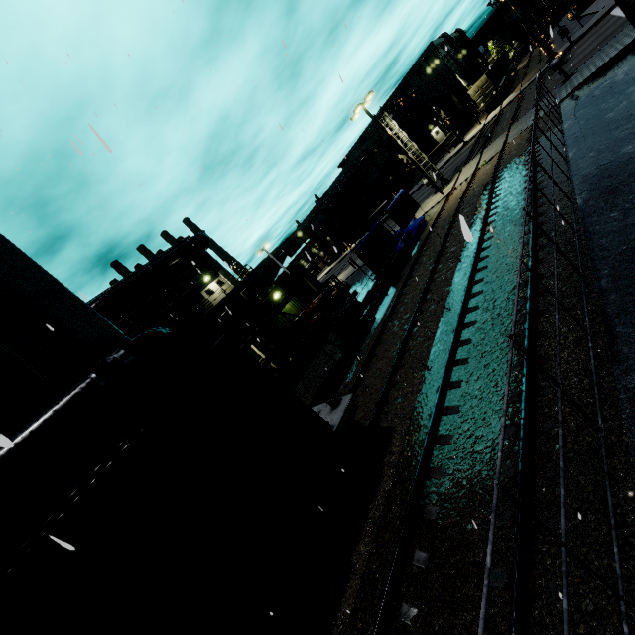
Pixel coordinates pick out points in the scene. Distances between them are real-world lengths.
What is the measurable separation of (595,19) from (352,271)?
1321 inches

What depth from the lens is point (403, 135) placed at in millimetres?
27594

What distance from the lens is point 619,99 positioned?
1377 centimetres

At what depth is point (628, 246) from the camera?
7316mm

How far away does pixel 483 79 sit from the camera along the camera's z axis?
134ft

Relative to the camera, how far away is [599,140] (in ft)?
38.8

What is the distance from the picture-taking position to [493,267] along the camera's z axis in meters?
10.7

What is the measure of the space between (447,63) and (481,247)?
251ft

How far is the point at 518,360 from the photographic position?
6.80 m

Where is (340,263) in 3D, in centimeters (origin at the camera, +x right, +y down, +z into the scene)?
(431, -1001, 5875)

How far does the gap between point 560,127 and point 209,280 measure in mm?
28077

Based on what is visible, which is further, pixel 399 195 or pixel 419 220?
pixel 419 220

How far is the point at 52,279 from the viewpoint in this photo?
399 inches

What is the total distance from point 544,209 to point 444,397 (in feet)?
25.8

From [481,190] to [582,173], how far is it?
8.57 metres

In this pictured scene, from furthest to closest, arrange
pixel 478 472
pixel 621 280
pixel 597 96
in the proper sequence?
pixel 597 96 → pixel 621 280 → pixel 478 472

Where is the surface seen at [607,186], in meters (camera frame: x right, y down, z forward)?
(8.61, -3.90, 9.42)

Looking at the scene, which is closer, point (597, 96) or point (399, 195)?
point (597, 96)

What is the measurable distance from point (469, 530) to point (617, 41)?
28.8 metres

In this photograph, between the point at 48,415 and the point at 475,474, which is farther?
the point at 48,415

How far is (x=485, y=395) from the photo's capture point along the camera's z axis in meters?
6.81

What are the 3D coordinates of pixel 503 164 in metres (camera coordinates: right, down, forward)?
(11.11, -9.16, 18.97)

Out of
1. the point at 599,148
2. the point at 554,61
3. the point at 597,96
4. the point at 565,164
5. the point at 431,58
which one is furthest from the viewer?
the point at 431,58
